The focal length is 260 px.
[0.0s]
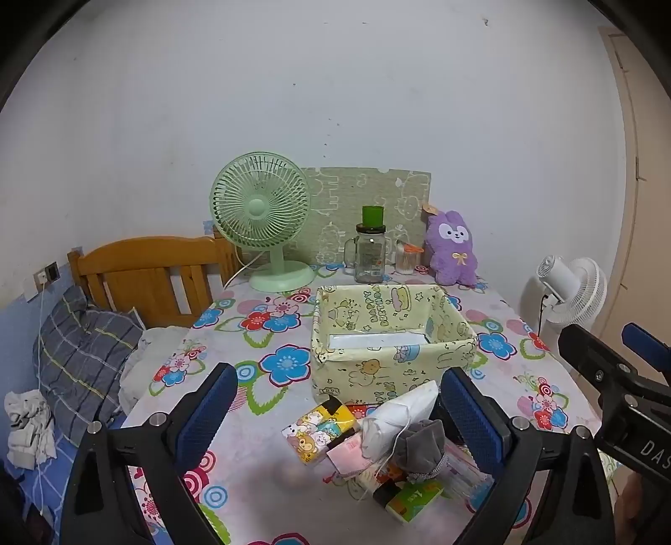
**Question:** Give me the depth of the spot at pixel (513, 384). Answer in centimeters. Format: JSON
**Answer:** {"answer_cm": 31.1}

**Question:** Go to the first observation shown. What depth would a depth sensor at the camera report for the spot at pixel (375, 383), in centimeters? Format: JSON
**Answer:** {"answer_cm": 28.0}

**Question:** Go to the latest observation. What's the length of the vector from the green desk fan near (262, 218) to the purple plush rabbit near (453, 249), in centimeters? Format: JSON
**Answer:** {"answer_cm": 46.7}

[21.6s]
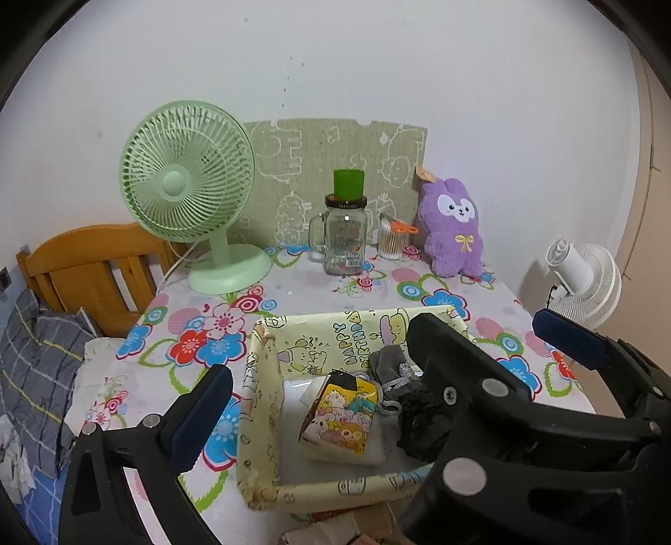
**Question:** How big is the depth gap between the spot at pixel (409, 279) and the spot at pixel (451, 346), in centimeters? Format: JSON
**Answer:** {"answer_cm": 39.3}

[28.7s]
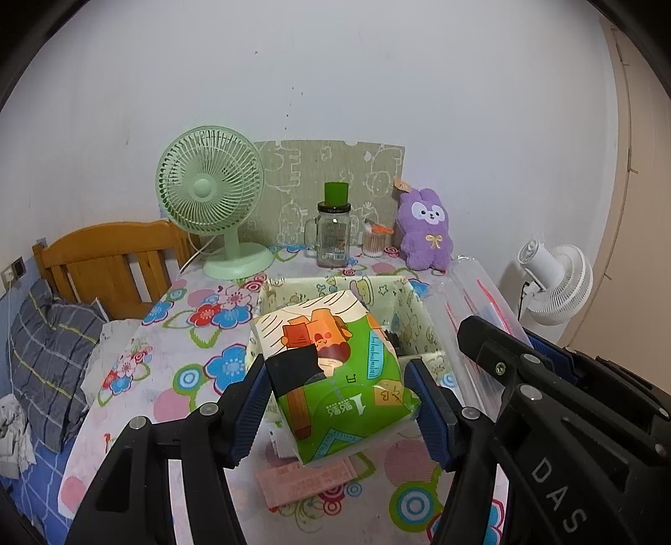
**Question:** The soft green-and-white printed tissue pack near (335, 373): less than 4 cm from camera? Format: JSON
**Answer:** {"answer": false}

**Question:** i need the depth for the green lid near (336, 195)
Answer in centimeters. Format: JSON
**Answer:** {"answer_cm": 50.5}

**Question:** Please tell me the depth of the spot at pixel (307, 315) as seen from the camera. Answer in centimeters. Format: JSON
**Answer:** {"answer_cm": 11.7}

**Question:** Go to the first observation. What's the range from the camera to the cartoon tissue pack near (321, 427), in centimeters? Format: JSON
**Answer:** {"answer_cm": 23.9}

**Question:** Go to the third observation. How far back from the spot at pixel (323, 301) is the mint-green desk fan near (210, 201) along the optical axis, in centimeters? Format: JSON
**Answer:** {"answer_cm": 27.1}

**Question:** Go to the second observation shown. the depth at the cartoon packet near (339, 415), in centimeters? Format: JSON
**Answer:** {"answer_cm": 19.1}

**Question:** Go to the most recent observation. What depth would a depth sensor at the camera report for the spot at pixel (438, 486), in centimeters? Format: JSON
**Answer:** {"answer_cm": 19.1}

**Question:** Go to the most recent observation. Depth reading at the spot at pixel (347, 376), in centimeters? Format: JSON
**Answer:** {"answer_cm": 9.8}

